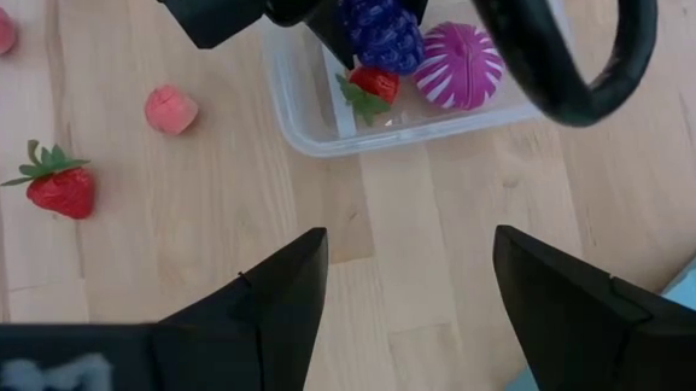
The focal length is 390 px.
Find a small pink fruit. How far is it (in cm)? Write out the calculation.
Location: (170, 106)
Opposite edges: (155, 129), (182, 93)
Apparent size = sqrt((182 - 155)^2 + (129 - 93)^2) = 45 px
Actual size: about 2.8 cm
Depth = focal length * actual size / apparent size = 390 * 2.8 / 45 = 24.3 cm
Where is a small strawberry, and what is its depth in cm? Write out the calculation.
Location: (60, 190)
Opposite edges: (42, 207), (67, 157)
Apparent size = sqrt((67 - 42)^2 + (207 - 157)^2) = 56 px
Actual size: about 3.2 cm
Depth = focal length * actual size / apparent size = 390 * 3.2 / 56 = 22.3 cm
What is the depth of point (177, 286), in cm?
25.3
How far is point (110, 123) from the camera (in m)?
0.261
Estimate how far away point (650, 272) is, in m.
0.267
